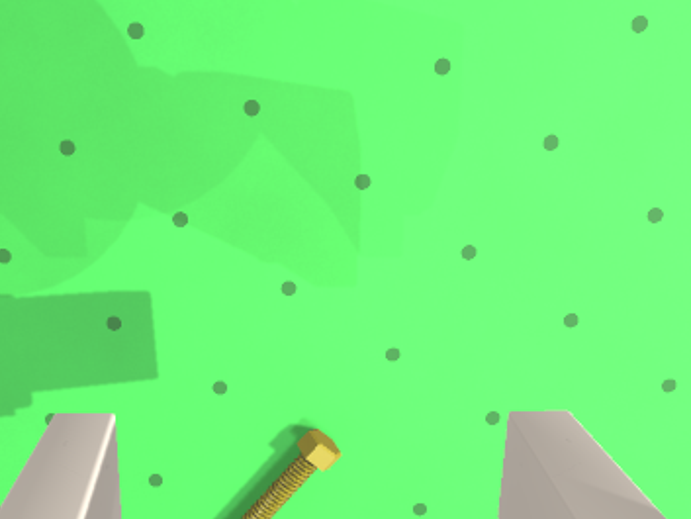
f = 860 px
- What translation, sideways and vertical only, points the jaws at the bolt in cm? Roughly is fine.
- 0 cm left; 5 cm down
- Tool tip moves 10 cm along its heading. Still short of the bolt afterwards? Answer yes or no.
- No
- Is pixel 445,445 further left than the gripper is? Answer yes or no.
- No
